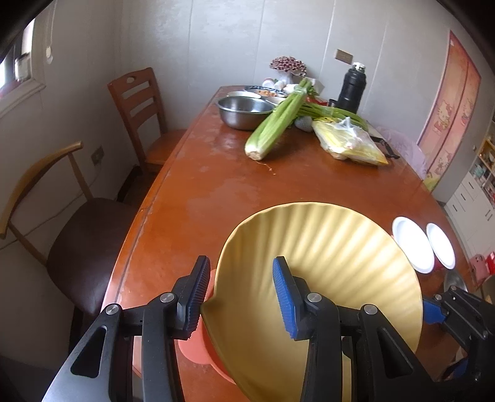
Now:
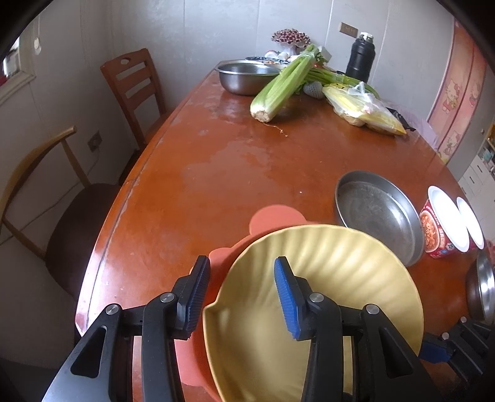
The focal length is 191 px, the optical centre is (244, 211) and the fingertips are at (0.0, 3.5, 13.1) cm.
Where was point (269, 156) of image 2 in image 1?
[258, 194]
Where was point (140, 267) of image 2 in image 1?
[157, 280]
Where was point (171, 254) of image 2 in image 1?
[180, 271]
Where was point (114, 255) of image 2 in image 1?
[134, 269]
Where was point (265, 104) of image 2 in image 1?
[257, 145]
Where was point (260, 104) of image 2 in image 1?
[253, 145]
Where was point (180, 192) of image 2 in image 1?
[185, 222]
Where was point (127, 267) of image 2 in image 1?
[145, 279]
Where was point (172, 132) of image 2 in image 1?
[177, 166]
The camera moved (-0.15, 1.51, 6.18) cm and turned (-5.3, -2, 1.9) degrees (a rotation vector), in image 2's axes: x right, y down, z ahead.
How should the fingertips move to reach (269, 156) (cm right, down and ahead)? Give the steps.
Same point in image 1: (258, 194)
Lens distortion: too large to triangulate
Estimated depth ≈ 25.0 cm
Right of the camera ≈ 3.5 cm
Down from the camera ≈ -7.5 cm
From the fingertips = (right, down, depth) - fingertips = (3.5, -7.5, 25.0) - (0.0, 3.5, 13.1) = (3.5, -11.0, 11.9) cm
Between the fingers? no
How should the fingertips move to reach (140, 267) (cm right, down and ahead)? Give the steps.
Same point in image 1: (157, 280)
Lens distortion: significant, but it mostly cancels in the depth
Corrected for the turn = (157, 280) rotated by (5.3, 2, -1.9) degrees = (169, 262)
Shift in x = 169 - 140 = 29 px
Pixels from centre = 169 - 244 = -75 px
Depth = (focal length · move right - pixels from centre · move ahead) / shift = (191 · (-0.15) - (-75) · 6.18) / 29 = (-28.65 - (-463.5)) / 29 = 434.85 / 29 = 15.0 cm
Right of the camera ≈ -9.4 cm
Down from the camera ≈ 5.1 cm
From the fingertips = (right, down, depth) - fingertips = (-9.4, 5.1, 15.0) - (0.0, 3.5, 13.1) = (-9.4, 1.6, 1.9) cm
Between the fingers? no
